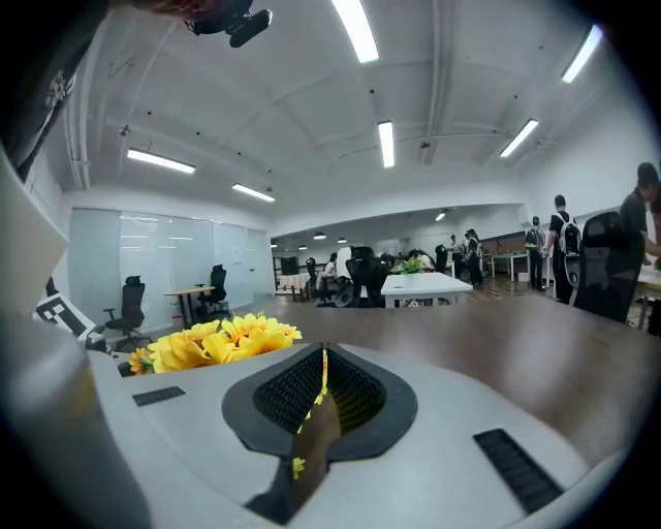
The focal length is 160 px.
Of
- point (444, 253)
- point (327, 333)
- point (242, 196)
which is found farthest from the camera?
point (242, 196)

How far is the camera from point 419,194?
326.4 cm

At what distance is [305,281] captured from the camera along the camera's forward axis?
364.1cm

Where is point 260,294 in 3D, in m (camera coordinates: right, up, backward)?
(-2.048, -0.854, -4.396)

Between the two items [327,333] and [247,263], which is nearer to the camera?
[327,333]

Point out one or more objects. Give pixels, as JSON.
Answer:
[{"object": "white desk", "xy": [426, 285]}, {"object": "flowers", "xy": [217, 346]}, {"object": "table", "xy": [536, 342]}, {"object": "thin slit", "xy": [324, 364]}]

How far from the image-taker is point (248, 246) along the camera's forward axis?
4103 millimetres

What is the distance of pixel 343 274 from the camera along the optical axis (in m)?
2.494

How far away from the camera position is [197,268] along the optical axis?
2.841 meters

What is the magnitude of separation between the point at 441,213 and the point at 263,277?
587.3cm

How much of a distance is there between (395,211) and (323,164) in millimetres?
2092

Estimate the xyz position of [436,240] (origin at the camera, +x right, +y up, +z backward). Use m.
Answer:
(3.297, 0.807, -4.246)

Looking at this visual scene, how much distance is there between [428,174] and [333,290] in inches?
141.34

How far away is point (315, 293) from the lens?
283.9cm

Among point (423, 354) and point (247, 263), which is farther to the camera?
point (247, 263)

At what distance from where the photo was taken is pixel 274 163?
10.498 feet

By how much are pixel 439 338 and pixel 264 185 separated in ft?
15.730

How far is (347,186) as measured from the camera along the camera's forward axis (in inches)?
154.92
